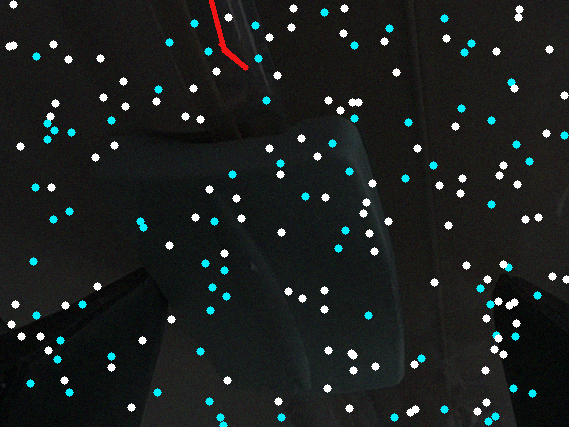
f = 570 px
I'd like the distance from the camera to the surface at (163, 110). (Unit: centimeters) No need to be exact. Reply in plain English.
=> Depth: 12 cm.
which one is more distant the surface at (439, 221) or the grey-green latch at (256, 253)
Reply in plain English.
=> That's the surface at (439, 221).
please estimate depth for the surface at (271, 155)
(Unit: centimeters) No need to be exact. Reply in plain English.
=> Around 11 cm.
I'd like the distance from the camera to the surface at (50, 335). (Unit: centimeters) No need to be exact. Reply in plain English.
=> Looks like 10 cm.
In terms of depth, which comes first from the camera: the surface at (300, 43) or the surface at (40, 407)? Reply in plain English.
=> The surface at (40, 407).
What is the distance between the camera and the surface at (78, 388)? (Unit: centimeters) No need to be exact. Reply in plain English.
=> Its depth is about 10 cm.
